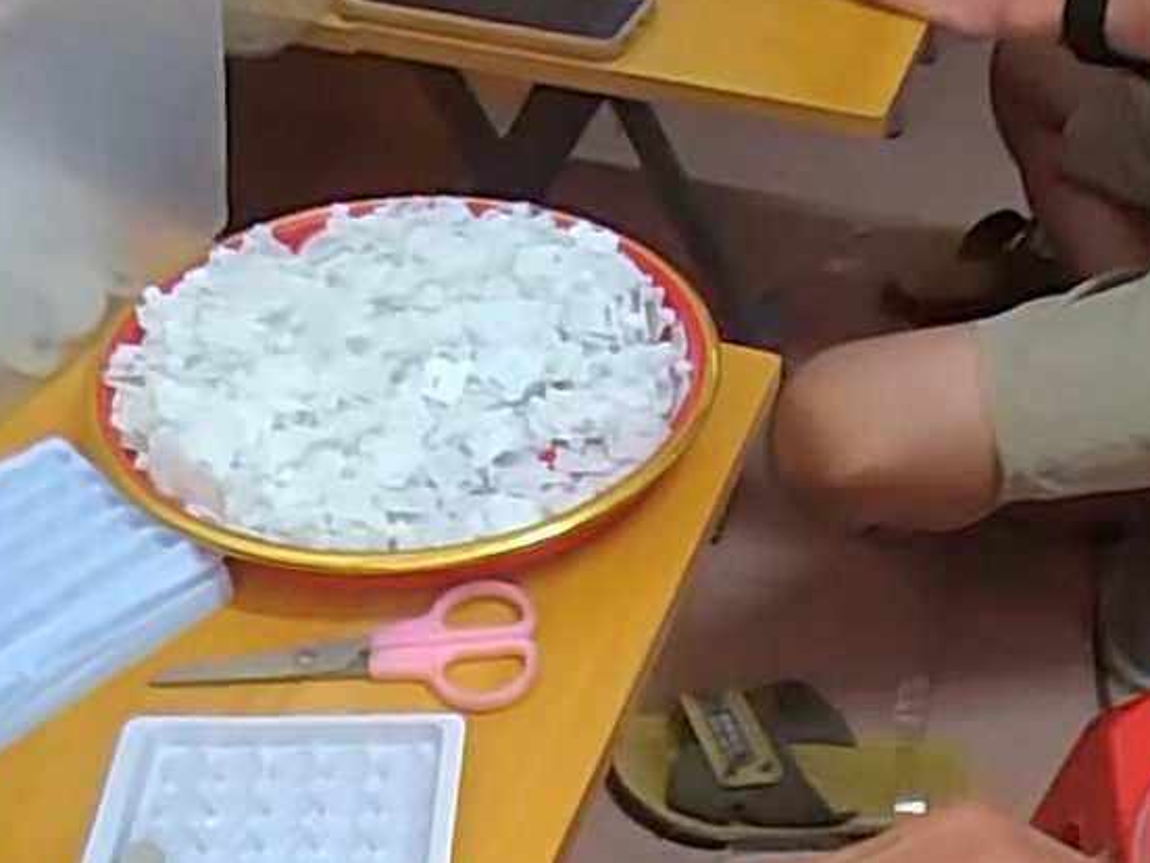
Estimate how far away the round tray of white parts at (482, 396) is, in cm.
49.5
